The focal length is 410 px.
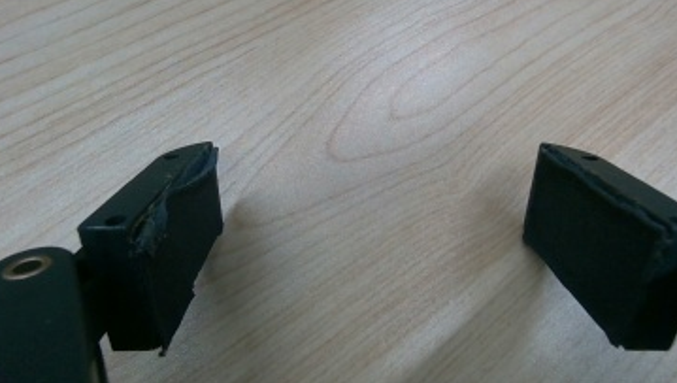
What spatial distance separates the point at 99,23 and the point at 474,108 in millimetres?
127

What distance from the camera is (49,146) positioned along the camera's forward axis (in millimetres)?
118

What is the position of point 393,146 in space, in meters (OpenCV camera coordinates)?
(0.016, -0.013, 0.118)

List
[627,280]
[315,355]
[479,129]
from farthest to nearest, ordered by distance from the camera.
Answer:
[479,129] → [315,355] → [627,280]

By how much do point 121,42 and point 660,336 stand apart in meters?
0.159

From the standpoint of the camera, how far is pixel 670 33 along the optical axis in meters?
0.133

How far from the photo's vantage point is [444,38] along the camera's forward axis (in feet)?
0.435

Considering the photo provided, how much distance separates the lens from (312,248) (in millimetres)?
108

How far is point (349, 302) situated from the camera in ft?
0.336

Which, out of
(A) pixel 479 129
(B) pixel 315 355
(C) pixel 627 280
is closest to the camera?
(C) pixel 627 280

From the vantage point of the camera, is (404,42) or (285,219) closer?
(285,219)

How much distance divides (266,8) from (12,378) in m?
0.125

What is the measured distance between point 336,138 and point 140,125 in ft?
0.188

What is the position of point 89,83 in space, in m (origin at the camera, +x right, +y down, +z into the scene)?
(-0.077, -0.033, 0.126)

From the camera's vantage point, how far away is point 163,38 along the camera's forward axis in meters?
0.134

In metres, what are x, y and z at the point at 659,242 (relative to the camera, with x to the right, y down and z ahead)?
(0.049, 0.008, 0.061)

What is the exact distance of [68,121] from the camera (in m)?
0.121

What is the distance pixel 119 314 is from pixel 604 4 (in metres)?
0.169

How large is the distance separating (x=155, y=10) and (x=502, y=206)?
130 mm

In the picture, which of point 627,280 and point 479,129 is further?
point 479,129

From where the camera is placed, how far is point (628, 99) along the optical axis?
0.403 feet

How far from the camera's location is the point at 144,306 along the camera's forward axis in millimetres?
67
